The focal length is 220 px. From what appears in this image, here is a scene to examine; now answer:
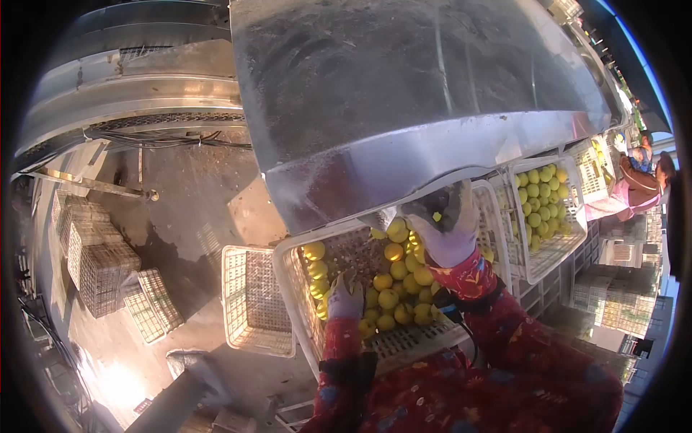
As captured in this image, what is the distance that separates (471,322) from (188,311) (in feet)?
6.44

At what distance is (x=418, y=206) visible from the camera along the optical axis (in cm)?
23.2

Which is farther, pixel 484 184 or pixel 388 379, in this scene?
pixel 484 184

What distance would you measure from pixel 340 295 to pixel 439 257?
0.21 meters

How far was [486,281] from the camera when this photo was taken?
0.836 ft

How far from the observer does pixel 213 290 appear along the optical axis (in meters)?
1.36

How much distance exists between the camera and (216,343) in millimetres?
1362

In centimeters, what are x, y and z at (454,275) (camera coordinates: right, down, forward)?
(13.7, 6.3, 25.8)

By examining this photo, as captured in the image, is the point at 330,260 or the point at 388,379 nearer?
the point at 388,379

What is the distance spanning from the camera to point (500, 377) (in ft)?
0.61

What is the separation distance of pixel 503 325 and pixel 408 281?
36.1 centimetres

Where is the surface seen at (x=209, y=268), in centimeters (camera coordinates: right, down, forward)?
(-100.8, 31.1, 135.7)

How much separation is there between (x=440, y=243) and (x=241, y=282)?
3.783 ft

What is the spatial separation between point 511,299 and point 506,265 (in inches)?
9.52

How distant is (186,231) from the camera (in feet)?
4.48

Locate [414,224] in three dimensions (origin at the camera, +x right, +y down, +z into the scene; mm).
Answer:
(75, -2, 242)

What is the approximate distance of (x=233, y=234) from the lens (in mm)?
1334

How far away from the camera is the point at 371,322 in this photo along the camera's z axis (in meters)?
0.59

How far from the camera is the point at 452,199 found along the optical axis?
21.9 cm

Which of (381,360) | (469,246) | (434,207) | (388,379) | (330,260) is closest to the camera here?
(469,246)

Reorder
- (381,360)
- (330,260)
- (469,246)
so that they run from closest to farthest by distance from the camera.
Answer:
1. (469,246)
2. (381,360)
3. (330,260)

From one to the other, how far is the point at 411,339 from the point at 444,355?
113 millimetres

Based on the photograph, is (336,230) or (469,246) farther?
(336,230)
